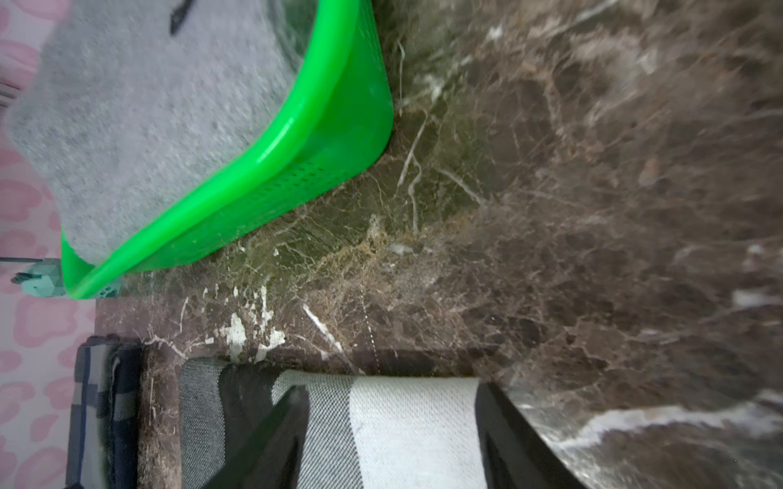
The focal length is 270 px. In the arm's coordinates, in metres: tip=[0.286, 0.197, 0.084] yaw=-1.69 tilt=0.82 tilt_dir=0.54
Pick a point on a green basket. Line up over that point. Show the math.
Green basket: pixel (324, 138)
Spot straight below the gripper: (460, 358)
Error right in the picture ≈ -0.041 m
Error up in the picture ≈ 0.104 m
Picture right, in the arm's axes = (cos(yaw), sin(yaw)) = (cos(-1.69), sin(-1.69)) = (-0.119, -0.993)
Picture up, in the arm's axes = (-sin(yaw), cos(yaw)) = (0.993, -0.119)
Move = error right × picture right + error up × picture up = -0.041 × (-0.119, -0.993) + 0.104 × (0.993, -0.119) = (0.108, 0.028) m
New position = tip + move = (0.286, 0.197) + (0.108, 0.028) = (0.394, 0.225) m
Distance to move = √(0.108² + 0.028²) = 0.112 m
Lined up before the move (within 0.02 m)? 0.112 ≥ 0.02, so no
